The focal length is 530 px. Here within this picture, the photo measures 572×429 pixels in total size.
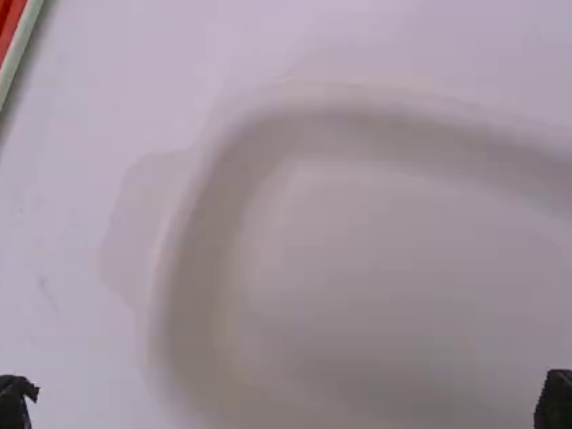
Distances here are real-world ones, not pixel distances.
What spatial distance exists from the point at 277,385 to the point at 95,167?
13.4cm

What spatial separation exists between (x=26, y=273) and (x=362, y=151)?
0.169 m

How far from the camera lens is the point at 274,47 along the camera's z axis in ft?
0.830

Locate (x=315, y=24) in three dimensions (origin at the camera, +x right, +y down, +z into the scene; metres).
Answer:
(0.014, -0.091, 0.252)

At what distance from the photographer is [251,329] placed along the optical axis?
0.228 m

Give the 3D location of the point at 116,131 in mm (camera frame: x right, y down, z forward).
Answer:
(-83, -41, 259)

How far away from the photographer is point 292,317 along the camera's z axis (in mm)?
226

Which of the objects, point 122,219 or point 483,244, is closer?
point 483,244

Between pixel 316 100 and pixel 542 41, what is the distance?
111mm

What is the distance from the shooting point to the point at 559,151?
190 millimetres

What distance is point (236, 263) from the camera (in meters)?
0.231

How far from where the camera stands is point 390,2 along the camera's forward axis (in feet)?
0.813

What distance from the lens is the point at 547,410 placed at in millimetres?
93

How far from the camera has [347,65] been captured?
0.245 m

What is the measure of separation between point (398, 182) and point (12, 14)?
21.0cm

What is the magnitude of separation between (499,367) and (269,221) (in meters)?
0.111

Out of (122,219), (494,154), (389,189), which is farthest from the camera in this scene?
(122,219)

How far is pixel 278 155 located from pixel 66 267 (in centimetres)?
11.5

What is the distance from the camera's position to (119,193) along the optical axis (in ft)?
0.829

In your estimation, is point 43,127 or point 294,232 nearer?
point 294,232

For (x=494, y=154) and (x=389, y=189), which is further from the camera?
(x=389, y=189)

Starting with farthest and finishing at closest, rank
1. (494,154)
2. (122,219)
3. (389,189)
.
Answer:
(122,219) > (389,189) > (494,154)

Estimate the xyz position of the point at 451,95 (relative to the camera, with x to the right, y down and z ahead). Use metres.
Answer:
(0.073, -0.053, 0.235)
